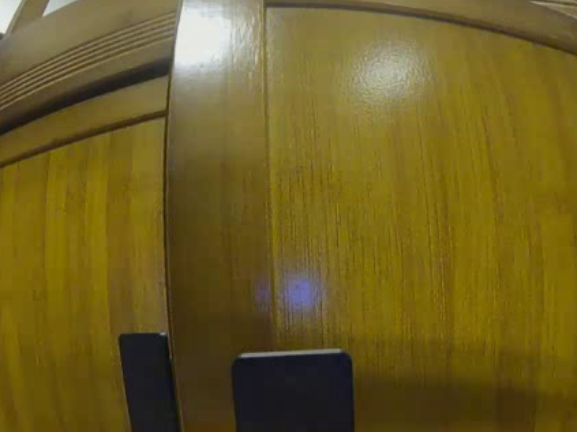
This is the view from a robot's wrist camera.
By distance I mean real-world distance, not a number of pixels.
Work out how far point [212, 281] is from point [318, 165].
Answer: 7.0 centimeters
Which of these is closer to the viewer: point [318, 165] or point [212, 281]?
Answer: point [212, 281]
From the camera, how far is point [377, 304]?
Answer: 17.3 centimeters
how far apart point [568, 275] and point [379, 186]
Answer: 9.2 centimeters
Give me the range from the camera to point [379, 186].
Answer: 18.1 centimeters
